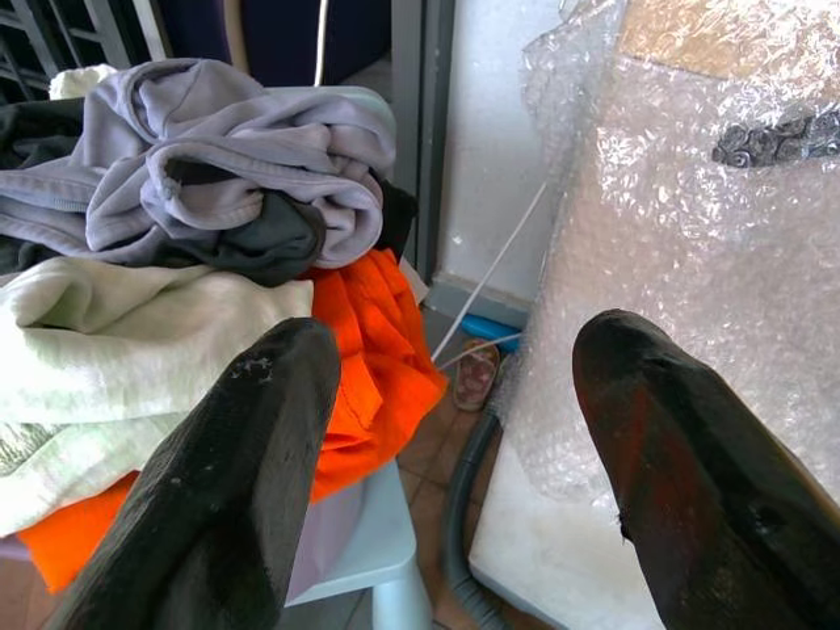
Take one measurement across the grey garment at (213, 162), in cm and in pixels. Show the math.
Real span ≈ 21.4 cm
Opposite edges: (53, 160), (390, 165)
Span in the image = √((390 - 53)² + (165 - 160)²) = 337 px
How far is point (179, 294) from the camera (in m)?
0.27
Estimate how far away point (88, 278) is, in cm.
23.4
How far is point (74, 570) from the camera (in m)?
0.24
